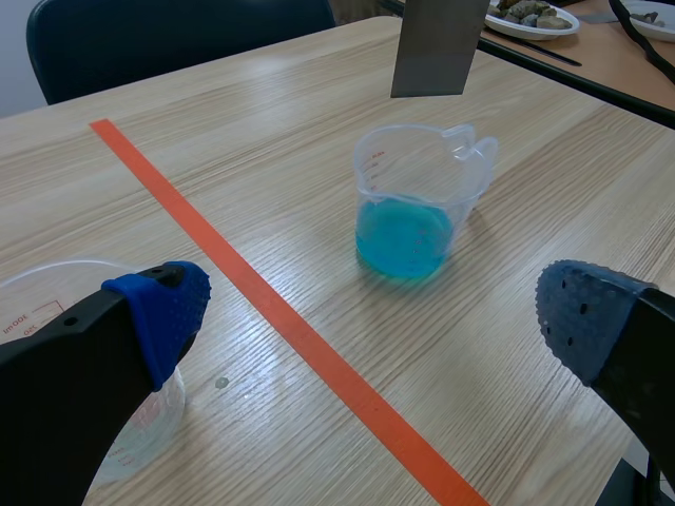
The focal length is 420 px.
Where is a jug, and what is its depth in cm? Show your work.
Location: (423, 176)
Edge pixels: (426, 125), (426, 274)
Span in the image = 274 - 125 = 149 px
True span ≈ 11.2 cm
Depth = focal length · true span / span in the image = 420 · 11.2 / 149 = 31.6 cm
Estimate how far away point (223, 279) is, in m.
0.313
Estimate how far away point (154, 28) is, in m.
0.532
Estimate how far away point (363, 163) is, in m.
0.300
